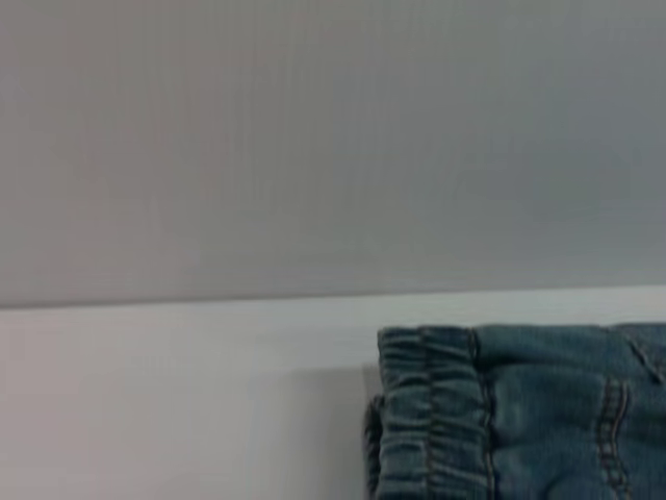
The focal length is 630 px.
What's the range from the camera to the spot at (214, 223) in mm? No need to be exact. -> The distance from the camera to the spot at (214, 223) comes out to 325 millimeters.
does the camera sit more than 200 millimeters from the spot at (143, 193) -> Yes.
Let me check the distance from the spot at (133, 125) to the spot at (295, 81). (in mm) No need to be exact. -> In the real scene, the spot at (133, 125) and the spot at (295, 81) are separated by 75 millimeters, point to point.
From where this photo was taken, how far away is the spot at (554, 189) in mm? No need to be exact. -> The estimated depth of the spot at (554, 189) from the camera is 339 millimeters.
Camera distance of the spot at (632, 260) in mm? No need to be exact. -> The z-distance from the camera to the spot at (632, 260) is 381 millimeters.
